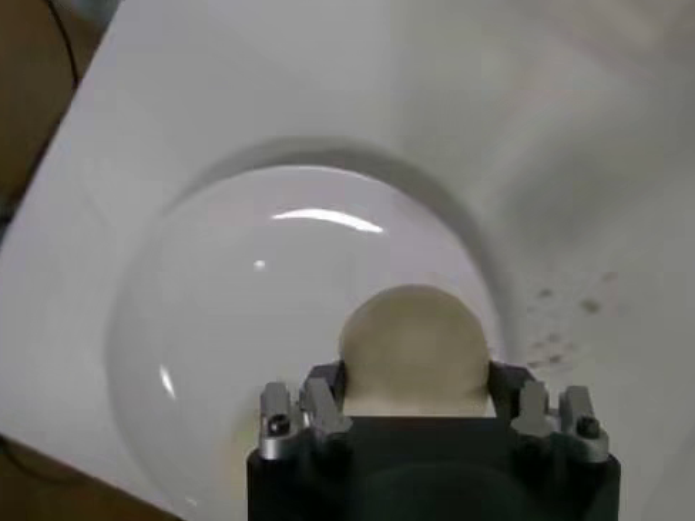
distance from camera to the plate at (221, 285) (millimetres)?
392

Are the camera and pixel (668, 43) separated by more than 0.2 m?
yep

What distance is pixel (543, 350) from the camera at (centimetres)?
39.4

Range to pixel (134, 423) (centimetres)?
40.3

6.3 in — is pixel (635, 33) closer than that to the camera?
nope

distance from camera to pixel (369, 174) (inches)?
14.9

